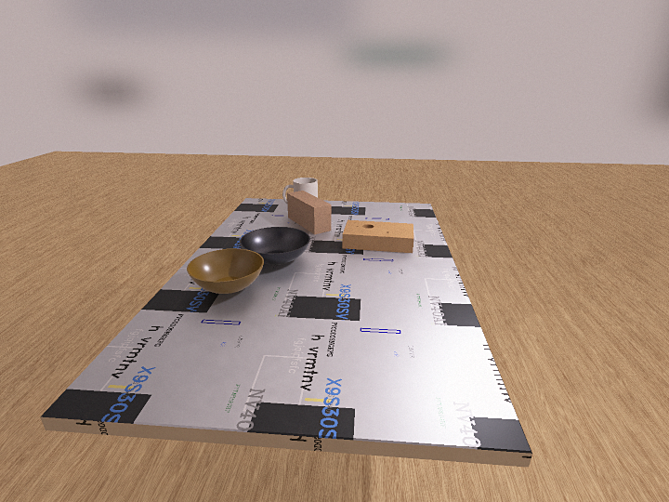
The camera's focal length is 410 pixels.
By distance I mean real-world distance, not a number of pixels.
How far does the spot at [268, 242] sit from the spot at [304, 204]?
7.1 inches

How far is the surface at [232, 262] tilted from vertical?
38°

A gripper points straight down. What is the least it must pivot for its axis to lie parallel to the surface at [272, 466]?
90°

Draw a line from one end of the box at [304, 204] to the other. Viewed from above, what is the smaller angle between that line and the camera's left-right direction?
57°

